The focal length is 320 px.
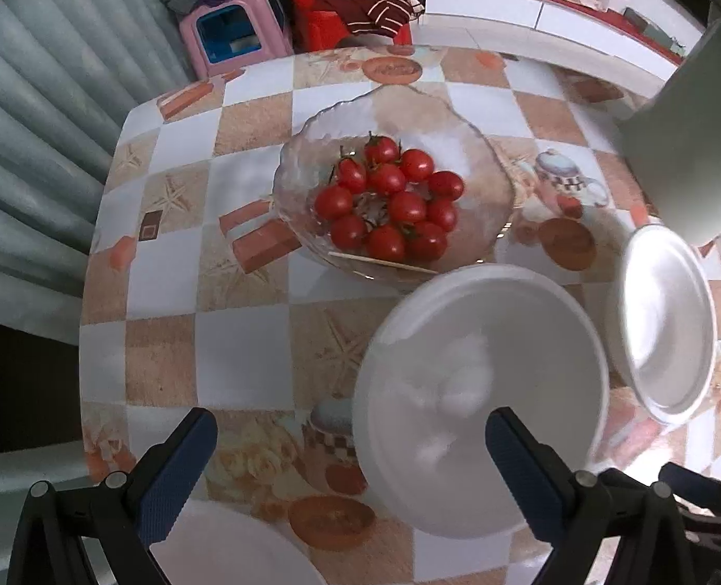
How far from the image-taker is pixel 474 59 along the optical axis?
9.58 inches

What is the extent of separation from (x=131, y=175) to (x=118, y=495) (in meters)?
0.279

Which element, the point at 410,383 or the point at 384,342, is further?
the point at 410,383

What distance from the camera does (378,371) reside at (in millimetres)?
130

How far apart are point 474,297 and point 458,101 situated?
0.186 meters

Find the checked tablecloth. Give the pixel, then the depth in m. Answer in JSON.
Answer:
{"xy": [243, 339], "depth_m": 0.184}

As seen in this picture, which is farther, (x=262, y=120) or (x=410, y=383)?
(x=262, y=120)

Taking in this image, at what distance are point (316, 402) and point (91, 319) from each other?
0.647ft

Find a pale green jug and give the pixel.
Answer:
(697, 146)

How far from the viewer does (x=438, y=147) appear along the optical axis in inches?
7.58

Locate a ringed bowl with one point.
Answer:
(666, 323)

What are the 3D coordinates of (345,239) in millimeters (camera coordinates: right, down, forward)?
(-8, -29, 177)

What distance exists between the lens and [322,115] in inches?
6.66

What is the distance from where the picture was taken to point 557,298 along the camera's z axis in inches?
5.28

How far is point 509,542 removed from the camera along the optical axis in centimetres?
14.2

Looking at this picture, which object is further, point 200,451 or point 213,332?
point 213,332

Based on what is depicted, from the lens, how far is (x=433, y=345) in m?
0.170

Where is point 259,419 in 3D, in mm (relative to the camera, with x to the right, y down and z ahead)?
(-59, 74, 172)

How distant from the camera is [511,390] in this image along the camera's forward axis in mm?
168

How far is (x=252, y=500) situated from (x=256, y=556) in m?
0.044
